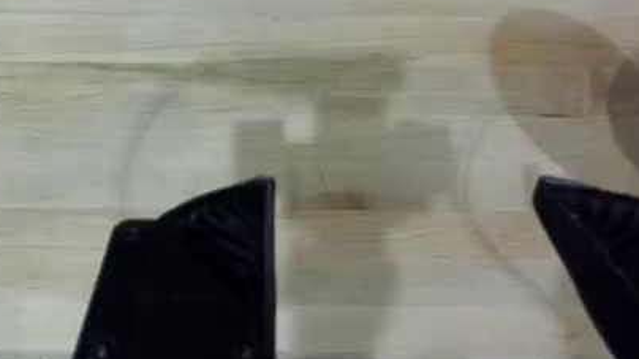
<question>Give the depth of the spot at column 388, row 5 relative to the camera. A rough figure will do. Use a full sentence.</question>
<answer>The camera's distance to the spot at column 388, row 5 comes out to 0.55 metres.</answer>
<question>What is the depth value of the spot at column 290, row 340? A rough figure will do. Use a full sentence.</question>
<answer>The spot at column 290, row 340 is at a depth of 0.56 metres.</answer>
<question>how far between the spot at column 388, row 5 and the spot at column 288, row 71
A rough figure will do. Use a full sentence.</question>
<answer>The distance of the spot at column 388, row 5 from the spot at column 288, row 71 is about 0.11 metres.</answer>
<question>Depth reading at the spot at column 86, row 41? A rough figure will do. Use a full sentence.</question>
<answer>By my estimate, the spot at column 86, row 41 is 0.53 metres from the camera.</answer>
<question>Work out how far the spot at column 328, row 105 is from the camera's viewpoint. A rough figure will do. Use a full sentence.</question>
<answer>The depth at the spot at column 328, row 105 is 0.55 metres.</answer>
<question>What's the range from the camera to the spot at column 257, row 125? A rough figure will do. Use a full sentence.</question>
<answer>The spot at column 257, row 125 lies at roughly 0.54 metres from the camera.</answer>
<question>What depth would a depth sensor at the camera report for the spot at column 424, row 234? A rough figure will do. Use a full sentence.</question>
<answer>The spot at column 424, row 234 is at a depth of 0.56 metres.</answer>
